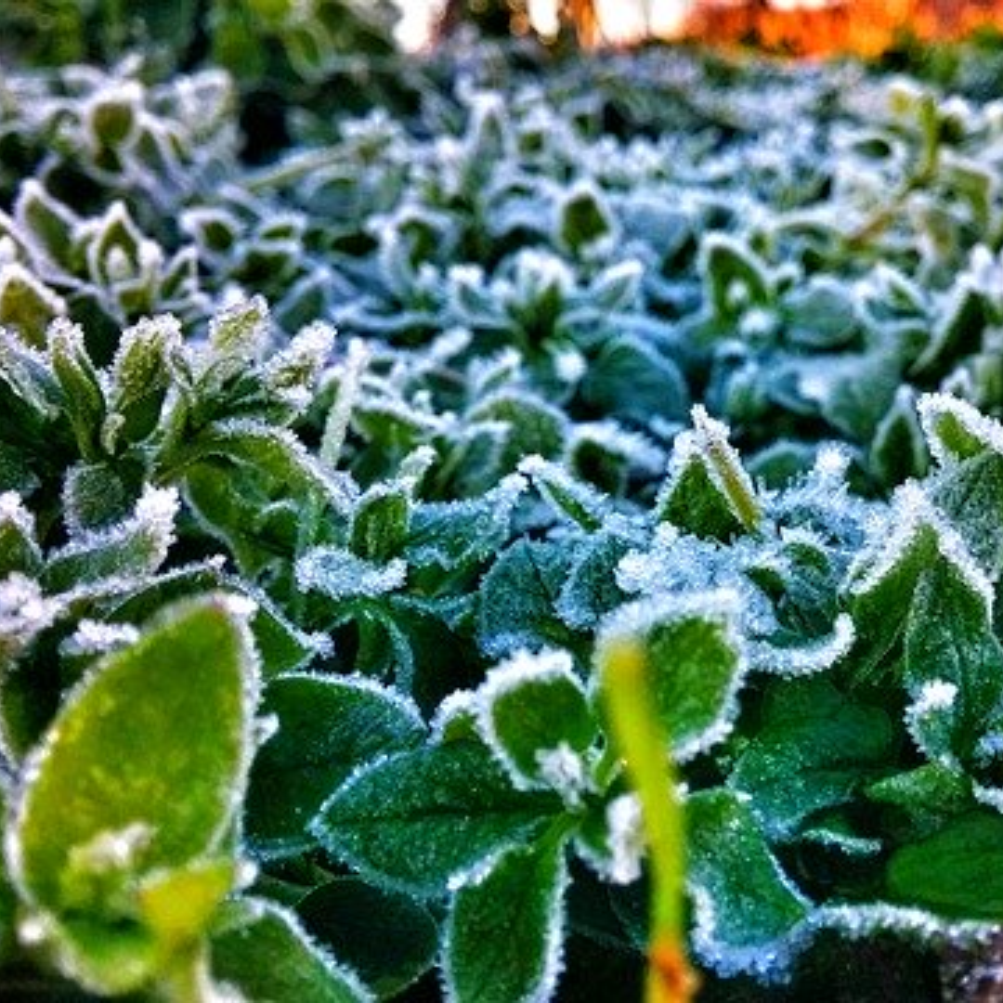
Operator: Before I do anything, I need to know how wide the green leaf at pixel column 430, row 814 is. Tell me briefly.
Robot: roughly 1.0 centimetres
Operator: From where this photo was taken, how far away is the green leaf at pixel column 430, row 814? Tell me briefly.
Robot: Around 18.1 centimetres.
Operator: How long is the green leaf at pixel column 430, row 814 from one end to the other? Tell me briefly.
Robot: Looks like 1.8 centimetres.
